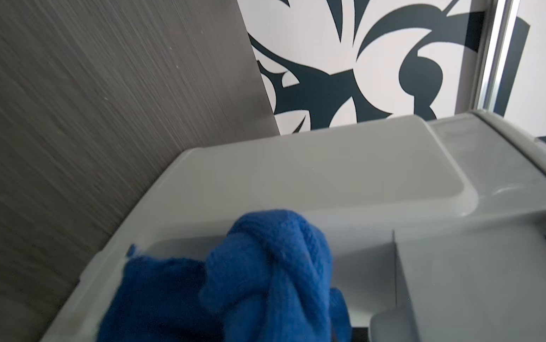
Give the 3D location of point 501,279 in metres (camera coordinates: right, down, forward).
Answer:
(0.085, 0.038, 0.088)

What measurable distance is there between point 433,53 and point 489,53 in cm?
8.1

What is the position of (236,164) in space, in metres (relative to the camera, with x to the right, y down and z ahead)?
(-0.027, -0.005, 0.175)

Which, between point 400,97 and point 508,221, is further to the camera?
point 400,97

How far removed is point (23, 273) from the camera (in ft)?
0.338

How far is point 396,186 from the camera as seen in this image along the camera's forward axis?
0.117 m

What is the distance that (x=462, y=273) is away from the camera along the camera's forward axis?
93 millimetres

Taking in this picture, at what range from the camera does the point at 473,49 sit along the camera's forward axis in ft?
1.316

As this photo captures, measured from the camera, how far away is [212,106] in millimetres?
265

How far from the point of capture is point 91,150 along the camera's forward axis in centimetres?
13.4

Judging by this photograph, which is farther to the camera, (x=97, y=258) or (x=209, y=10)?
(x=209, y=10)

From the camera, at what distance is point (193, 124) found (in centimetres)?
22.8

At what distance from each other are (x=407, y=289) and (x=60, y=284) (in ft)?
0.507

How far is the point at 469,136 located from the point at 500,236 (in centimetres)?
6.0

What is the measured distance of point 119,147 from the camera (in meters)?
0.151

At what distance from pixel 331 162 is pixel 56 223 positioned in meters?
0.145

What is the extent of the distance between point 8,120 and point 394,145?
19.0 centimetres

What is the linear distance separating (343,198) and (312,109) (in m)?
0.422

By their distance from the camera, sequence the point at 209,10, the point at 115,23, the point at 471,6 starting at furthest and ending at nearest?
the point at 471,6 → the point at 209,10 → the point at 115,23

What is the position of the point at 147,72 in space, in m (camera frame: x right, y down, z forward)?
(-0.095, -0.071, 0.179)

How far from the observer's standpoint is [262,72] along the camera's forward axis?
46.9cm

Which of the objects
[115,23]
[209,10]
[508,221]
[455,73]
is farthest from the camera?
[455,73]

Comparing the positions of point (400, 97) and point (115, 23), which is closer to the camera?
point (115, 23)
